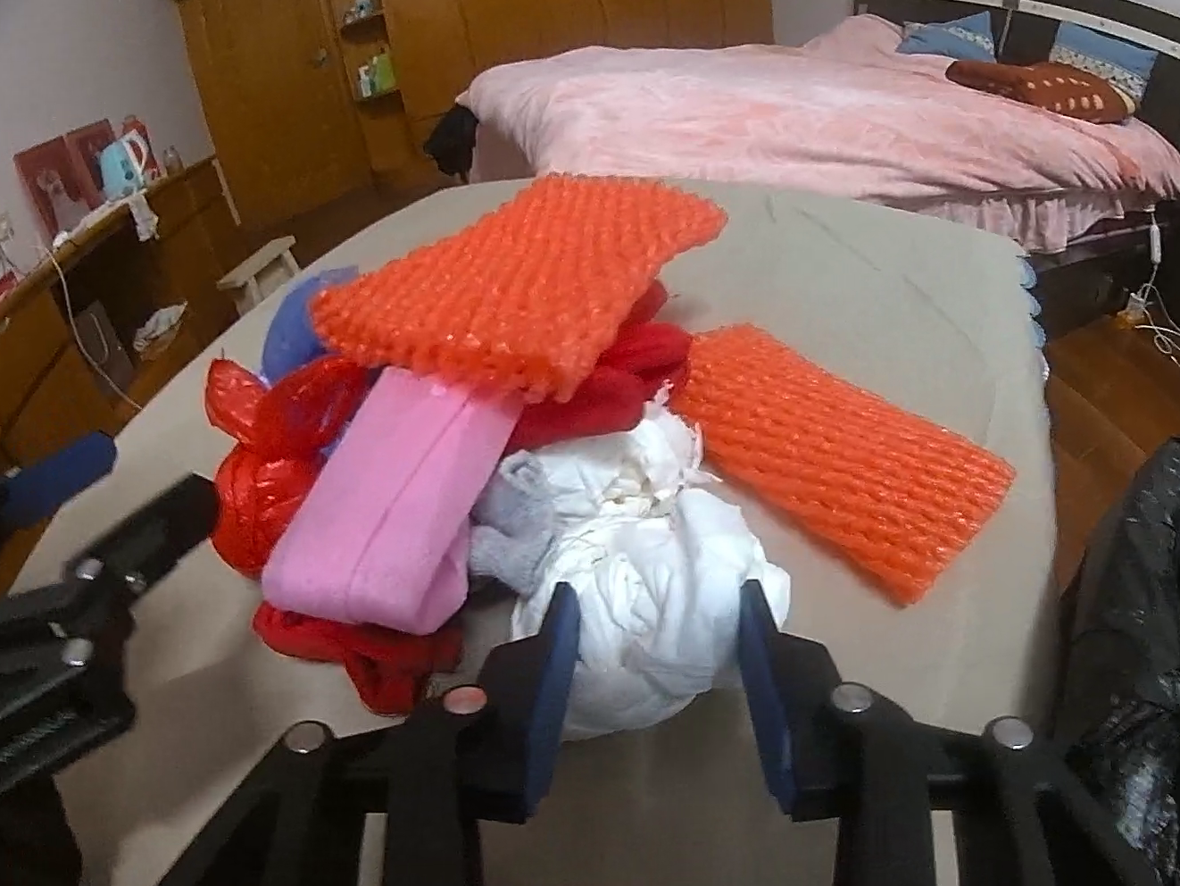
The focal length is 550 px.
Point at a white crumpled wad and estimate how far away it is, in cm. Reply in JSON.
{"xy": [648, 606], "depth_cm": 11.6}
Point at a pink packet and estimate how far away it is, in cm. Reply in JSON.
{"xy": [398, 517], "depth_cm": 10.6}
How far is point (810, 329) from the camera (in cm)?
25.1
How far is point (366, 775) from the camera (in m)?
0.061
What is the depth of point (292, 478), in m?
0.160
